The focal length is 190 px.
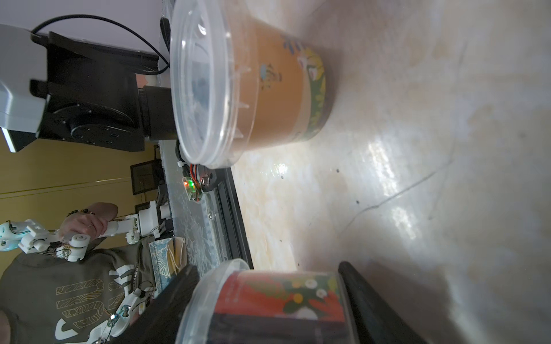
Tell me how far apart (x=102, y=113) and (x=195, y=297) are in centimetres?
17.7

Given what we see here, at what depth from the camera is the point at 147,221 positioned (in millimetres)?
800

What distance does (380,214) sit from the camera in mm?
85

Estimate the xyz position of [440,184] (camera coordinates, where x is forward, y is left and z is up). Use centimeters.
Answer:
(6.7, -5.9, -0.6)

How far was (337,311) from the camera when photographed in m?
0.065

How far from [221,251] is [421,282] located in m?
0.222

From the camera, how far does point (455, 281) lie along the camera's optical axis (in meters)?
0.066

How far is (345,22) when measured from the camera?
0.089 metres

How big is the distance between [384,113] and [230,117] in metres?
0.062

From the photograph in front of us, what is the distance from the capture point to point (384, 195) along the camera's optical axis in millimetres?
82

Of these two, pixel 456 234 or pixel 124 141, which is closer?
pixel 456 234

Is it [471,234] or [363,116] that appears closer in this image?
[471,234]

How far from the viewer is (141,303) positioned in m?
0.758

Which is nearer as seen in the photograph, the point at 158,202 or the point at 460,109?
the point at 460,109

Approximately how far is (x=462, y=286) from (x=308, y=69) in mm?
93

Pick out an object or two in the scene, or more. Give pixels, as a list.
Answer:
- red-labelled seed jar [277, 297]

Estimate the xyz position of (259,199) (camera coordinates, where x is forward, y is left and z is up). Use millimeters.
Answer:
(168, 9, -26)

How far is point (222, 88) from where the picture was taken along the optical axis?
63 millimetres
